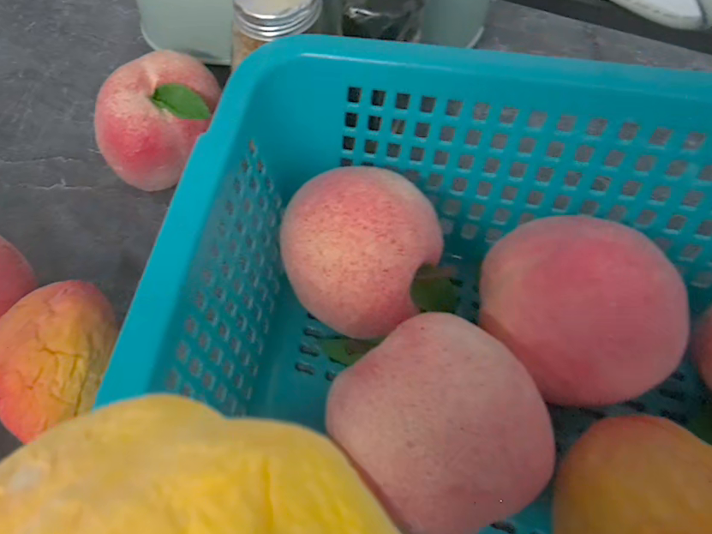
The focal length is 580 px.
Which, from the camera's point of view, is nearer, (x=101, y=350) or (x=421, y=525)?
(x=421, y=525)

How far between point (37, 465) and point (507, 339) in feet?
0.720

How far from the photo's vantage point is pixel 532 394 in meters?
0.249

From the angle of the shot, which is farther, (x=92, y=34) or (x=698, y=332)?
(x=92, y=34)

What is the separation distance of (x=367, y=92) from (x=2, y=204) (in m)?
0.249

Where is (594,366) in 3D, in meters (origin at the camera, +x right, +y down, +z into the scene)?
(0.081, 0.032, 0.261)

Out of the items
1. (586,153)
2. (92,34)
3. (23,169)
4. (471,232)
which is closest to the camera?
(586,153)

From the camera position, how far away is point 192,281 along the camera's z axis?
0.719 ft

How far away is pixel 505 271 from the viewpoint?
278 millimetres

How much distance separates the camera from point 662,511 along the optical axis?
0.772 ft

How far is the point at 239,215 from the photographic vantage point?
255 millimetres

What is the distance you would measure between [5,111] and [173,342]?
0.283m

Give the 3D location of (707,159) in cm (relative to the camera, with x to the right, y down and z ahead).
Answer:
(12.5, -4.1, 27.2)

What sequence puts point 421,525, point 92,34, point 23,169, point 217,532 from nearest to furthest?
point 217,532 < point 421,525 < point 23,169 < point 92,34

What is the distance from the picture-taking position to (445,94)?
26.6cm

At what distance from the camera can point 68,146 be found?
36.1cm

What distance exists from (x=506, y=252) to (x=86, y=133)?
0.885 ft

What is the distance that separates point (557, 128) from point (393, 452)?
0.466 feet

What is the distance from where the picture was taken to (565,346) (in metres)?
0.259

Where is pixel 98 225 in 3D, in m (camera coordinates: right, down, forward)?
(-0.159, -0.022, 0.336)

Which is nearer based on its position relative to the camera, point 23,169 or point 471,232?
point 471,232

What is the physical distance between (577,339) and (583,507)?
2.11 inches

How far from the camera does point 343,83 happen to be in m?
0.268
